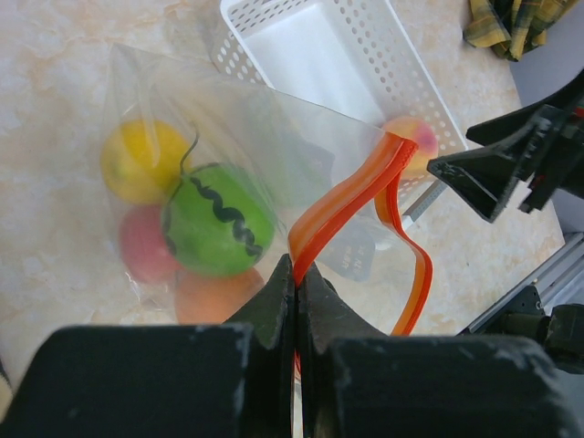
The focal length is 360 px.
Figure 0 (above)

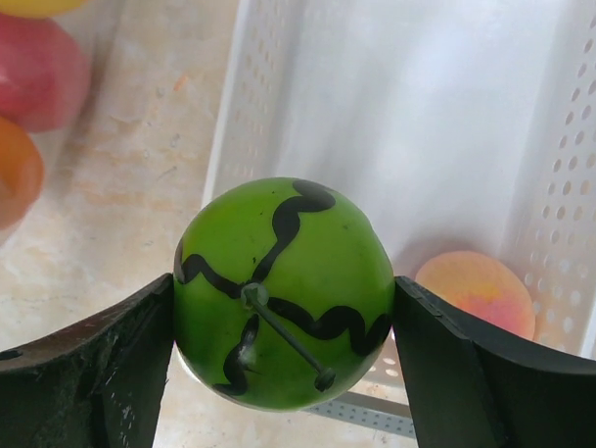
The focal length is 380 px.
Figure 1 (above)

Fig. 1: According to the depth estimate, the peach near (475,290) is 21.0 cm from the camera.
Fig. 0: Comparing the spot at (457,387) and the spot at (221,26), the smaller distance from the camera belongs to the spot at (457,387).
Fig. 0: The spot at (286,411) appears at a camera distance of 6.8 cm.
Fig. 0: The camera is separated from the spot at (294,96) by 44.3 cm.
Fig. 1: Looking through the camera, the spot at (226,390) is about 11.4 cm away.
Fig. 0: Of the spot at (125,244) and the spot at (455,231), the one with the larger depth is the spot at (455,231).
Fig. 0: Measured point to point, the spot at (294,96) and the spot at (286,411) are 42.0 cm apart.
